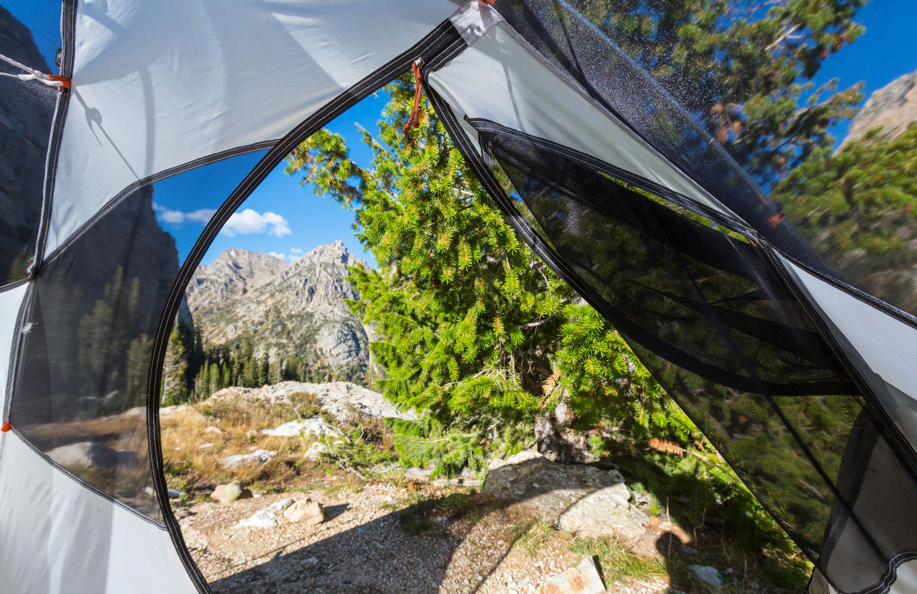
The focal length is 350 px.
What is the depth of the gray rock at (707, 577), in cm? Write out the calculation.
Endpoints: (687, 567), (722, 582)
Actual size ≈ 26.1 cm
Size in the image = sqrt((722 - 687)^2 + (582 - 567)^2) = 38 px
Distance from the camera = focal length * actual size / size in the image = 350 * 26.1 / 38 = 240.4 cm
